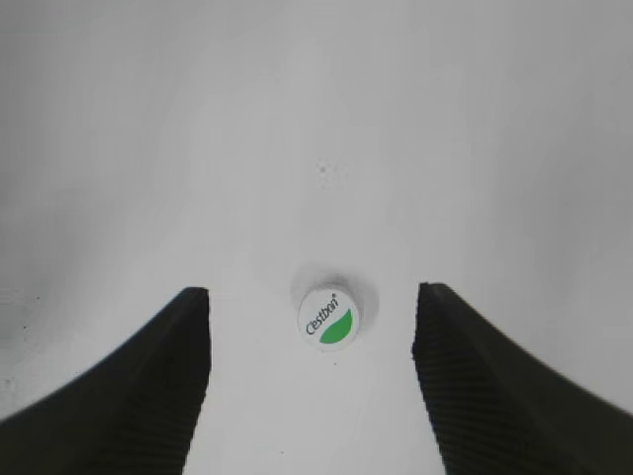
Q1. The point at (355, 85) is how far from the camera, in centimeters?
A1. 23.6 centimeters

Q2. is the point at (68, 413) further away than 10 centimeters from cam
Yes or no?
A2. No

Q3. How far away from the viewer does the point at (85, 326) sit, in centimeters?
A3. 25.5 centimeters

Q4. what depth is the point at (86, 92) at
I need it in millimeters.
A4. 252 millimeters

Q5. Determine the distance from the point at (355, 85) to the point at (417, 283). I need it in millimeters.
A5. 100 millimeters

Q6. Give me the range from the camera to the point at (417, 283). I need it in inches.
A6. 9.2 inches

